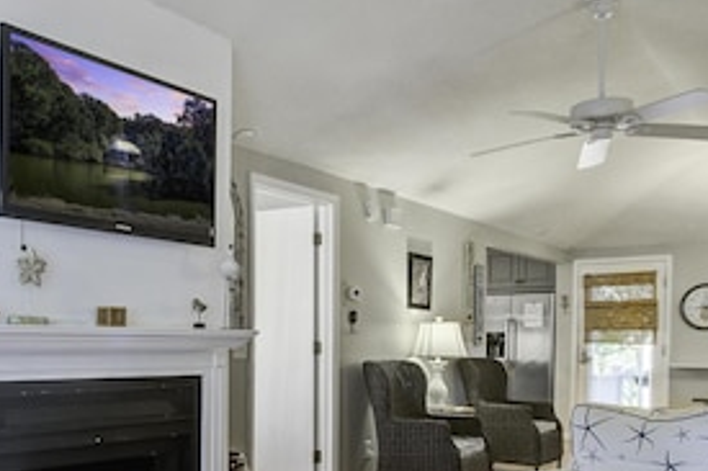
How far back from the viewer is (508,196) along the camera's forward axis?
22.9 ft

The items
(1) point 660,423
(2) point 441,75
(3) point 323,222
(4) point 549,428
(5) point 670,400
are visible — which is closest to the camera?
(1) point 660,423

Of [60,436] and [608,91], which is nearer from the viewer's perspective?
[60,436]

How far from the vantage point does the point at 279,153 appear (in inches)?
195

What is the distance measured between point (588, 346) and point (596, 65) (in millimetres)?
4855

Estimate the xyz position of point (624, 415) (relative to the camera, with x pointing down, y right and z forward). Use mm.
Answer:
(772, 1122, 3363)

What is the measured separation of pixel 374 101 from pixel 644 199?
14.1 ft

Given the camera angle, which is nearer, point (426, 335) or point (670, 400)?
point (426, 335)

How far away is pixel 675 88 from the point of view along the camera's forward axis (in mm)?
5504

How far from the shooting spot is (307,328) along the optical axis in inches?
212

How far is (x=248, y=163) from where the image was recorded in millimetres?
4769

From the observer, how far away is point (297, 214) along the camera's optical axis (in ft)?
18.1

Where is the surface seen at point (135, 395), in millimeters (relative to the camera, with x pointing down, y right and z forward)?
(616, -847, 2902)

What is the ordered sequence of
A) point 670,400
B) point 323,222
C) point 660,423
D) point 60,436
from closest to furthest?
1. point 60,436
2. point 660,423
3. point 323,222
4. point 670,400

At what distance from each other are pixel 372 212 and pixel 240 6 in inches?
102

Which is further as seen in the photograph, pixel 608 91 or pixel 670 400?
pixel 670 400

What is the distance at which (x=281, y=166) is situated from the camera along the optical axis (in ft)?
16.5

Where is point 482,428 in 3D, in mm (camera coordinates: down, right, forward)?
(1456, 946, 5839)

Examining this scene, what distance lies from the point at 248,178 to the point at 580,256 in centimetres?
559

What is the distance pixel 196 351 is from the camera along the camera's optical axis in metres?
3.20

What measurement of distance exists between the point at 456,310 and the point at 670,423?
147 inches

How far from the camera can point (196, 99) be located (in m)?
3.39

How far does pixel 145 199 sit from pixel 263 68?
1.19 metres
